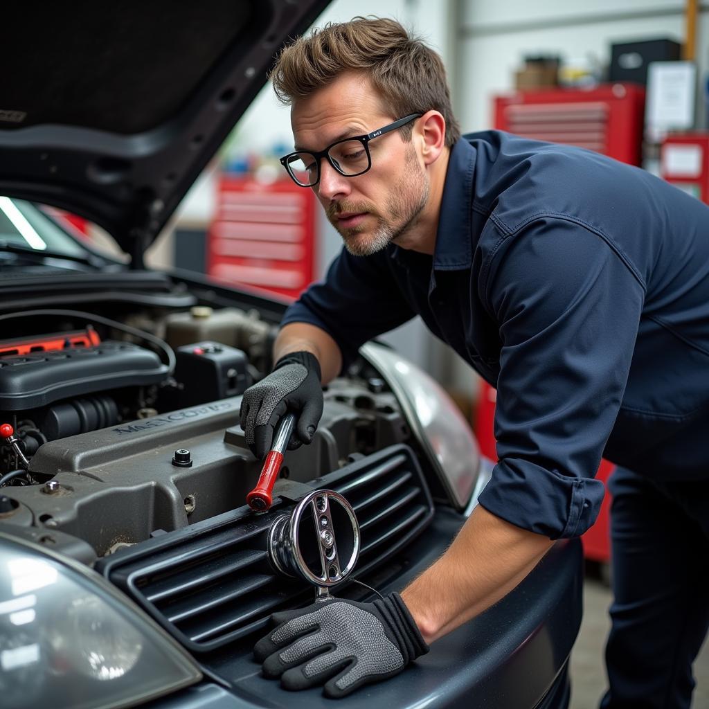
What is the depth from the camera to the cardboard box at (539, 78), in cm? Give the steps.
Edges: (514, 78), (558, 74)
Physical size parallel to the image plane ~ 17.6 cm
Apparent size = sqrt((558 - 514)**2 + (78 - 74)**2) = 44 px
Focal length ~ 820 px
Distance from the camera = focal length * physical size / apparent size = 820 * 17.6 / 44 = 328.0 cm
